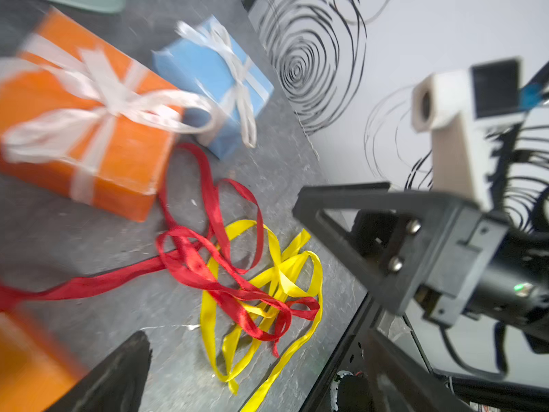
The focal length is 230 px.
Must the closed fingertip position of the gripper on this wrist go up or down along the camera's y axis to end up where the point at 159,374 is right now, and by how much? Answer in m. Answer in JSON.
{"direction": "down", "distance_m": 0.118}

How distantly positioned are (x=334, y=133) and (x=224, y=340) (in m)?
0.479

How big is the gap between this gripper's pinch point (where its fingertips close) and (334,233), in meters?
0.074

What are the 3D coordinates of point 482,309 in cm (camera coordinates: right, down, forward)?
(13.3, 6.2, 15.9)

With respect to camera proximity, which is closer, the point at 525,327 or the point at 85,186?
the point at 525,327

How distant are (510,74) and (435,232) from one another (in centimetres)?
10.2

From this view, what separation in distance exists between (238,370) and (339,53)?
1.891 ft

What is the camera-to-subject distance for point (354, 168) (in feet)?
1.870

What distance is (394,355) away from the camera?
3.09 inches

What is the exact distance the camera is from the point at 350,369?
406mm

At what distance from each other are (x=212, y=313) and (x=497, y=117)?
30.7 centimetres

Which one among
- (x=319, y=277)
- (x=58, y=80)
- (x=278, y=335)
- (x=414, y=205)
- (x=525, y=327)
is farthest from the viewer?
(x=319, y=277)

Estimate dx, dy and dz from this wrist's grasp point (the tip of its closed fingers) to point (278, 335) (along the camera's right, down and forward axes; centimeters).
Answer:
(1.2, 12.0, 23.0)

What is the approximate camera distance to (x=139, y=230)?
26.2cm

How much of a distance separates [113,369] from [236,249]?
0.917ft

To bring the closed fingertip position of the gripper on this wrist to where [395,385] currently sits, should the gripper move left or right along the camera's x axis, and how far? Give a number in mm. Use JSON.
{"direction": "right", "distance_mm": 47}

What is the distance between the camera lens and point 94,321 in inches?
8.32

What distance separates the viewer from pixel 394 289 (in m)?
0.129

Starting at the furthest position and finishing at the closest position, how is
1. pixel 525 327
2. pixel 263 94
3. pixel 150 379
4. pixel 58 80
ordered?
1. pixel 263 94
2. pixel 150 379
3. pixel 58 80
4. pixel 525 327

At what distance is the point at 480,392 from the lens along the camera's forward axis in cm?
54.3

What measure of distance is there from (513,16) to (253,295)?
52.7cm

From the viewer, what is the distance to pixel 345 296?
1.563 ft

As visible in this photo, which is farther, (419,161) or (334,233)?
(419,161)

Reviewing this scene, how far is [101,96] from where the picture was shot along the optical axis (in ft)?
0.639

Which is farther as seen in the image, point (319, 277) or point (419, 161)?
point (419, 161)

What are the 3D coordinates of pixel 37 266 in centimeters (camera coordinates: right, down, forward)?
(-22.1, 5.3, 19.5)

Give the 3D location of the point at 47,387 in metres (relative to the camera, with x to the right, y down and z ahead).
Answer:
(-0.124, 0.093, 0.114)
